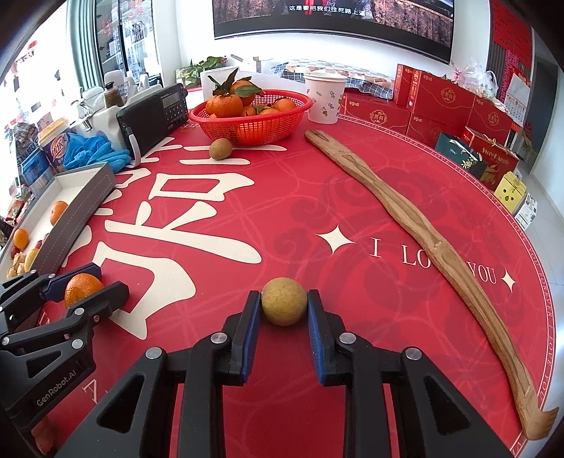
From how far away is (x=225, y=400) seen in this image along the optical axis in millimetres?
92

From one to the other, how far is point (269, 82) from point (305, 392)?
44.7 centimetres

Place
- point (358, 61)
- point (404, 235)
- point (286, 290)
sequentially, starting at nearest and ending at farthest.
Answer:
point (286, 290), point (404, 235), point (358, 61)

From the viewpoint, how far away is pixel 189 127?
1.115 ft

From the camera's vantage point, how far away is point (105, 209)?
0.198 m

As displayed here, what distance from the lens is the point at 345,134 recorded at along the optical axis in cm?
29.4

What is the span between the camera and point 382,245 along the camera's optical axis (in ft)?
0.520

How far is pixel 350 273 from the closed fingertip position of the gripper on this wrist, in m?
0.049

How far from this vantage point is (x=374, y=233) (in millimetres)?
166

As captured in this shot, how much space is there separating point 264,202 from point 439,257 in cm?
15.6

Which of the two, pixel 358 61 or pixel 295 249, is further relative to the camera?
pixel 358 61

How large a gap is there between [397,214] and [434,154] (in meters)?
0.219

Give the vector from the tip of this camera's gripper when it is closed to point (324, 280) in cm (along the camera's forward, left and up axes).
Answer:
(1.1, -2.6, 1.1)

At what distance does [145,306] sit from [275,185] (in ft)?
0.514

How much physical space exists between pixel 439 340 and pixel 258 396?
4.68 inches

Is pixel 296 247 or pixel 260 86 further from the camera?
pixel 260 86

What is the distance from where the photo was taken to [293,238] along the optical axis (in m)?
0.164

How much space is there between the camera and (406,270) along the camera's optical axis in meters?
0.143

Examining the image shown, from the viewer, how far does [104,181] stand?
19.9 cm

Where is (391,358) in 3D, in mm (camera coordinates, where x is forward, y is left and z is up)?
(68, -41, -45)

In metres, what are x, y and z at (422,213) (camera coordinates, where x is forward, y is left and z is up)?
(0.170, -0.127, 0.026)

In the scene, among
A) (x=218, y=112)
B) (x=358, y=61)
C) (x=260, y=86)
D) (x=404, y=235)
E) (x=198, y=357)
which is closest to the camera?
(x=198, y=357)

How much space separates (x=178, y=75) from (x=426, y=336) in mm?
2270

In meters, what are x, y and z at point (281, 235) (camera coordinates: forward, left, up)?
(0.165, 0.002, 0.004)

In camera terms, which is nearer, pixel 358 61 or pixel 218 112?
pixel 218 112

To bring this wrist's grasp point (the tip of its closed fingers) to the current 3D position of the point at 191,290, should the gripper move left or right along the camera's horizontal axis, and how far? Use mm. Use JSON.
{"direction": "left", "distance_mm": 64}

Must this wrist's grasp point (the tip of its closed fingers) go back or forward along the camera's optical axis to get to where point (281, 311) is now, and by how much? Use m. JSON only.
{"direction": "back", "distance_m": 0.024}
